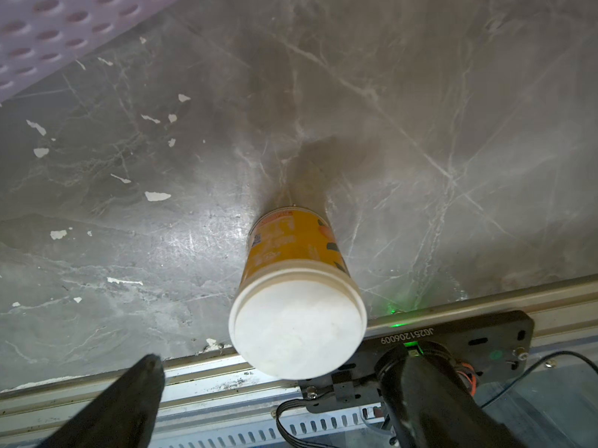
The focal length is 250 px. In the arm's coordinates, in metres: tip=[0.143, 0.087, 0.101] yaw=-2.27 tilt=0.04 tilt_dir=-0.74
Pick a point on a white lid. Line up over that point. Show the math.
White lid: pixel (297, 321)
Spot straight below the gripper: (278, 317)
Error right in the picture: about 0.008 m
Error up in the picture: about -0.002 m
Picture right, in the arm's axes = (cos(yaw), sin(yaw)) = (cos(-2.27), sin(-2.27)) = (-0.644, -0.765)
Picture up, in the arm's axes = (-sin(yaw), cos(yaw)) = (0.765, -0.644)
Move = error right * picture right + error up * picture up = 0.008 * (-0.644, -0.765) + (-0.002) * (0.765, -0.644) = (-0.007, -0.005) m
Goal = tip + move = (0.143, 0.087) + (-0.007, -0.005) = (0.136, 0.082) m
Length of the move = sqrt((-0.007)^2 + (-0.005)^2) = 0.009 m
Lined up to begin with (within 0.02 m)? 0.009 < 0.02, so yes
